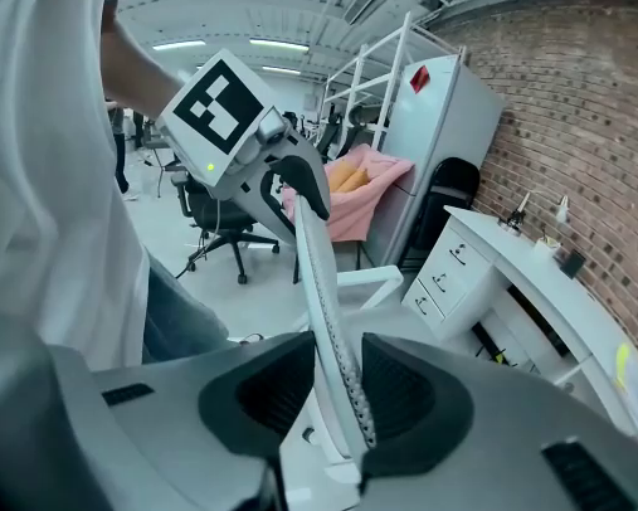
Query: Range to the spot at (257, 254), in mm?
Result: 1450 millimeters
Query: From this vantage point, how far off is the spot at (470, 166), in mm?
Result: 899 millimeters
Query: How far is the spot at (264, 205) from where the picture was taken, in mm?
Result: 184 millimeters
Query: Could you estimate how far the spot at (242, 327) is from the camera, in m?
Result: 0.986 meters
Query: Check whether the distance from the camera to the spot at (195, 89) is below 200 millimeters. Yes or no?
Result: yes
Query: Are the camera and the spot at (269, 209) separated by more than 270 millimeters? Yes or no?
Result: no
